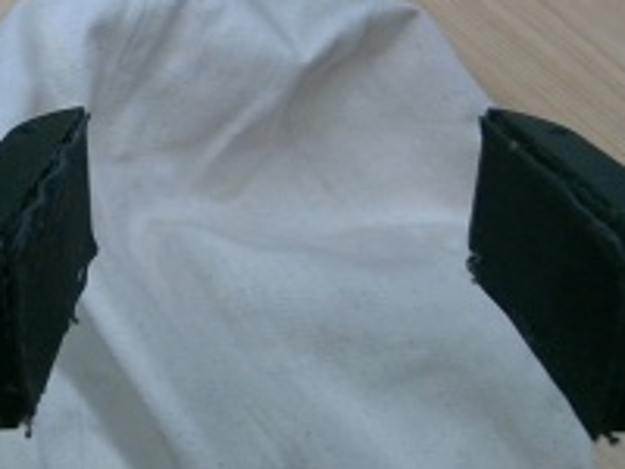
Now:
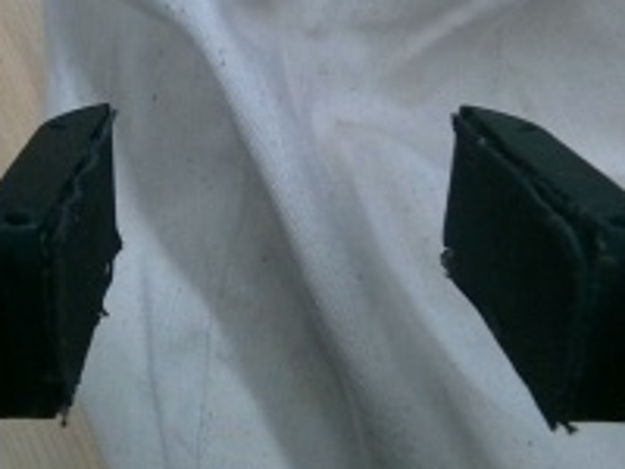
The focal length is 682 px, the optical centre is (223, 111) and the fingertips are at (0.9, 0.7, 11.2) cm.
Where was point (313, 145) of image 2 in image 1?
[124, 242]
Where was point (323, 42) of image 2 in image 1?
[133, 164]
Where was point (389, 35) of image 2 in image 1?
[189, 150]
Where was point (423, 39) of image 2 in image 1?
[214, 148]
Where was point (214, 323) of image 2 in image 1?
[83, 402]
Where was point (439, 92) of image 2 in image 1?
[250, 184]
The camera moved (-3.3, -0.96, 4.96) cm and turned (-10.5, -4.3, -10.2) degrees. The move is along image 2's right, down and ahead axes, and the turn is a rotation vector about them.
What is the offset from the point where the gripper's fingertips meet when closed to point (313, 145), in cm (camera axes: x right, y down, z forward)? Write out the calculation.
In image 1: (124, 242)
Lens distortion: small
With the camera's turn undone = (124, 242) rotated by (10.5, 4.3, 10.2) degrees = (167, 101)
Parallax in x = 167 - 313 = -146 px
Pixels from centre = 167 - 223 = -56 px
Depth = (focal length * move right - pixels from centre * move ahead) / parallax = (682 * (-3.3) - (-56) * 4.96) / (-146) = (-2250.6 - (-277.76)) / (-146) = -1972.84 / (-146) = 13.5 cm
Right of the camera = (x - centre x) * depth / focal length = (313 - 223) * 13.5 / 682 = 1.8 cm
Down from the camera = (y - centre y) * depth / focal length = (145 - 111) * 13.5 / 682 = 0.7 cm
Offset = (right, down, depth) - fingertips = (1.8, 0.7, 13.5) - (0.9, 0.7, 11.2) = (0.9, 0.0, 2.3) cm
Would the fingertips close on that exact spot? no
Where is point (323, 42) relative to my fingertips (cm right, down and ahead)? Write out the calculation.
In image 1: (133, 164)
Lens distortion: small
With the camera's turn undone = (133, 164) rotated by (10.5, 4.3, 10.2) degrees = (187, 27)
Parallax in x = 187 - 323 = -136 px
Pixels from centre = 187 - 223 = -36 px
Depth = (focal length * move right - pixels from centre * move ahead) / parallax = (682 * (-3.3) - (-36) * 4.96) / (-136) = (-2250.6 - (-178.56)) / (-136) = -2072.04 / (-136) = 15.2 cm
Right of the camera = (x - centre x) * depth / focal length = (323 - 223) * 15.2 / 682 = 2.2 cm
Down from the camera = (y - centre y) * depth / focal length = (42 - 111) * 15.2 / 682 = -1.5 cm
Offset = (right, down, depth) - fingertips = (2.2, -1.5, 15.2) - (0.9, 0.7, 11.2) = (1.3, -2.2, 4.0) cm
Would the fingertips close on that exact spot? no
